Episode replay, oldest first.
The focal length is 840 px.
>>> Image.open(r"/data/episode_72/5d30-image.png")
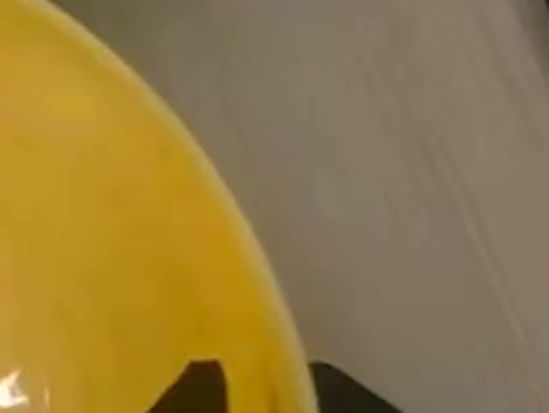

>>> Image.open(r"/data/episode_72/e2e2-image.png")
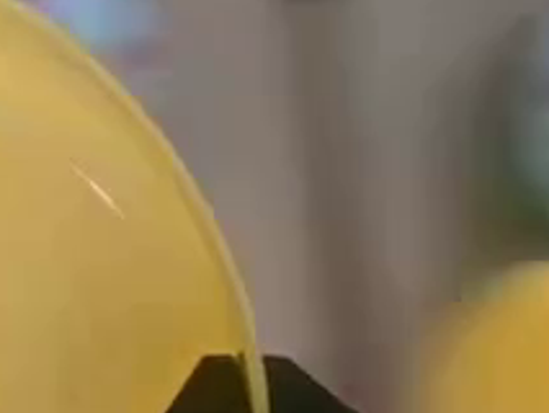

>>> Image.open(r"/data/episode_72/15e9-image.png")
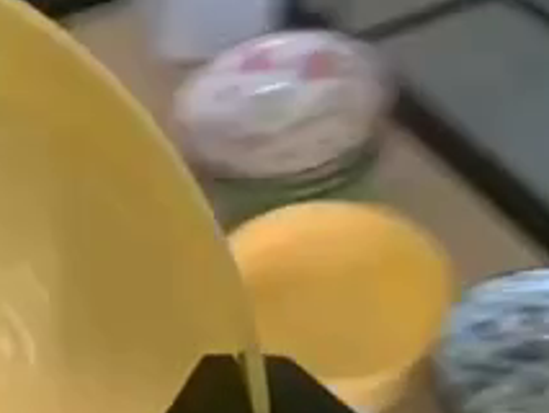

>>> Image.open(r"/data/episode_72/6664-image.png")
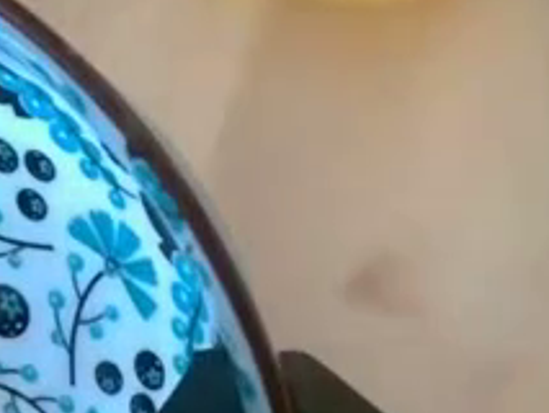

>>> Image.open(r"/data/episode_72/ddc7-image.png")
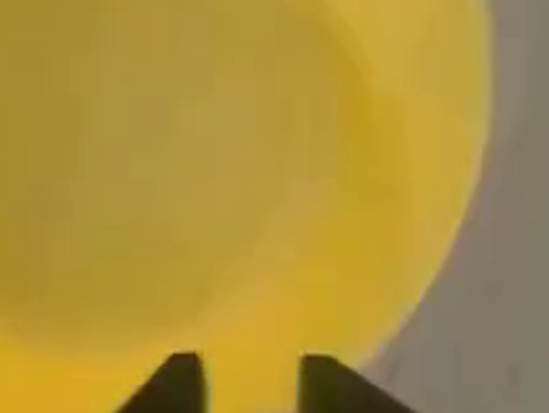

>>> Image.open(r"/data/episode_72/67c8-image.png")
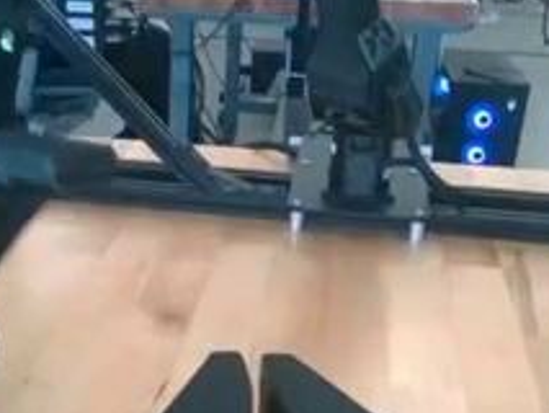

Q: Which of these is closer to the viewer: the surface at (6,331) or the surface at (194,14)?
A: the surface at (6,331)
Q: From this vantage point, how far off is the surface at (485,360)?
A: 60.0 cm
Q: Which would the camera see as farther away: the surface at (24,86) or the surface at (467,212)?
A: the surface at (467,212)
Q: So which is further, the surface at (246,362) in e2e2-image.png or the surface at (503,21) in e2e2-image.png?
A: the surface at (503,21) in e2e2-image.png
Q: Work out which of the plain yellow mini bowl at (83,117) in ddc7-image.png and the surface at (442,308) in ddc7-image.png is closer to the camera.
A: the plain yellow mini bowl at (83,117) in ddc7-image.png
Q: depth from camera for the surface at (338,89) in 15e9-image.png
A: 53.8 cm
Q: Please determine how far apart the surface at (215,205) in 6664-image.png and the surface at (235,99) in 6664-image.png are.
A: 3.4 cm
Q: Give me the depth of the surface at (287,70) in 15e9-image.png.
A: 54.5 cm
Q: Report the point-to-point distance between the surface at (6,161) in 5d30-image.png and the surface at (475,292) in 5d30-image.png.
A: 12.9 cm
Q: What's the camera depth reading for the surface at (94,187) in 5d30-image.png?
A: 12.5 cm
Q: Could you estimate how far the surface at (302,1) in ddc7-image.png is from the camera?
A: 17.2 cm
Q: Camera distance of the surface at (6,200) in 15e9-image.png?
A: 14.0 cm
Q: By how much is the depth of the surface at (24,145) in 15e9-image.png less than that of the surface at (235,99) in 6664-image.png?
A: 13.1 cm
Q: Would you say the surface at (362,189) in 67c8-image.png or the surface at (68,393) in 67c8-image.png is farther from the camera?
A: the surface at (362,189) in 67c8-image.png
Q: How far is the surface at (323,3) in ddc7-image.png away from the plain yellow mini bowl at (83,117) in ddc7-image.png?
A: 5.2 cm
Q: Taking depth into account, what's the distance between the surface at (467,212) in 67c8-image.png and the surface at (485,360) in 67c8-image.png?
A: 22.9 cm
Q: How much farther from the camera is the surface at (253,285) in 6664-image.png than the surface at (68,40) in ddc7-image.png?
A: 9.4 cm
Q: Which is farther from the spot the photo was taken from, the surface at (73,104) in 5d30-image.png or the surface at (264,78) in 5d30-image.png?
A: the surface at (264,78) in 5d30-image.png
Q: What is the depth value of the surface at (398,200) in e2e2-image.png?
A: 43.8 cm
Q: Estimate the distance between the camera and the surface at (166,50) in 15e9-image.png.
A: 70.5 cm
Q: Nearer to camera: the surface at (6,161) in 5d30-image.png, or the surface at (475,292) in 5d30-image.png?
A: the surface at (6,161) in 5d30-image.png
